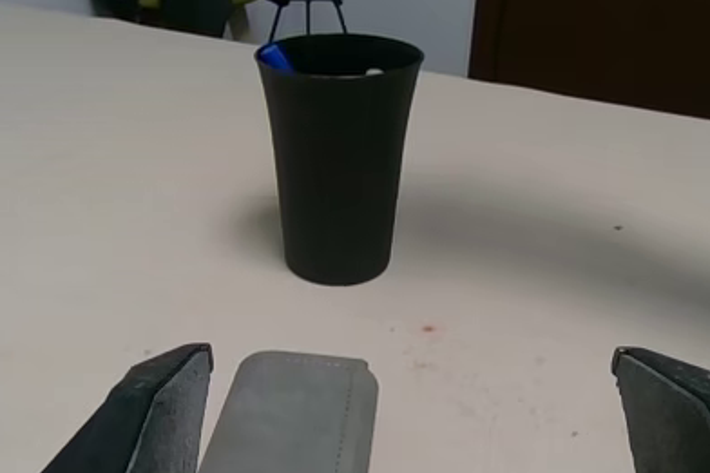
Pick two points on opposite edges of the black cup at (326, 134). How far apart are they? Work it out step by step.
Real size ≈ 13.1 cm
Opposite edges: (303, 278), (342, 35)
Size in pixels = sqrt((342 - 303)^2 + (278 - 35)^2) = 246 px
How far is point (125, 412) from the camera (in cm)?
9.2
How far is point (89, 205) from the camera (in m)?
0.461
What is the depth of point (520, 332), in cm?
34.4
